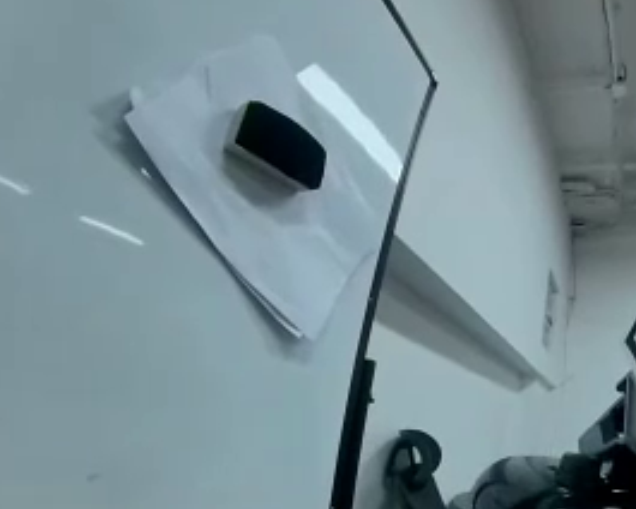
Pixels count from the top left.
Q: Give me the depth of the spot at pixel x=565, y=181.
A. 5.99 m
B. 2.43 m
C. 3.82 m
A: B
Q: Work out how far the spot at pixel x=565, y=298 is from the camera's viewpoint.
A. 2.48 m
B. 7.78 m
C. 4.39 m
A: A
Q: how about the spot at pixel x=262, y=262, is it farther than 0.65 m from the camera
A. Yes
B. No
A: B
Q: Compute the depth of the spot at pixel x=618, y=414 in camera coordinates.
A. 0.31 m
B. 0.10 m
C. 0.17 m
A: C
Q: How far from the camera would you say the spot at pixel x=606, y=262 is?
A. 11.77 m
B. 7.10 m
C. 2.58 m
D. 4.28 m
A: C
Q: i need the depth for the spot at pixel x=296, y=265
A. 0.45 m
B. 0.75 m
A: A
